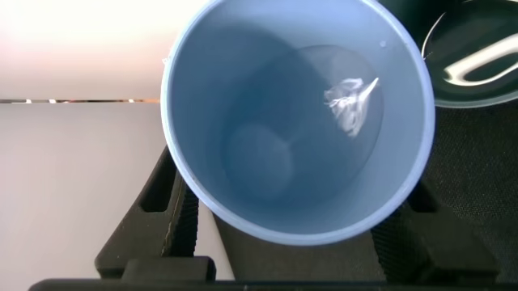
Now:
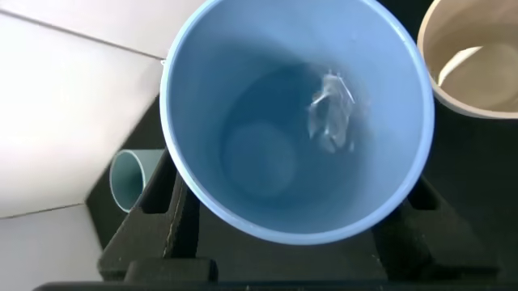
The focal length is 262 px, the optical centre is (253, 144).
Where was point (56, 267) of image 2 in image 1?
[138, 180]
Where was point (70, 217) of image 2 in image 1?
[149, 112]
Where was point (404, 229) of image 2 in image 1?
on the gripper
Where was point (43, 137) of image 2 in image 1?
out of view
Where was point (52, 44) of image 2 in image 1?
out of view
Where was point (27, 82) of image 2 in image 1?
out of view
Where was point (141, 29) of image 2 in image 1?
out of view
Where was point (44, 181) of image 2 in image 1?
[123, 45]
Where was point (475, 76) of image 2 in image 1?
out of view
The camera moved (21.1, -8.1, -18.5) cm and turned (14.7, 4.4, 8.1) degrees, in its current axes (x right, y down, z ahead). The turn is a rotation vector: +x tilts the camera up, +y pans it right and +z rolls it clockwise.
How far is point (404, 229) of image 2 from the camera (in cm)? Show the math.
Match in image 1: it moves with the camera, so can't triangulate
Estimated depth ≈ 7.5 cm
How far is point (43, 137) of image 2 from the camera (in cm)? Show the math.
Match in image 1: out of view, so can't triangulate
Estimated depth ≈ 41.0 cm
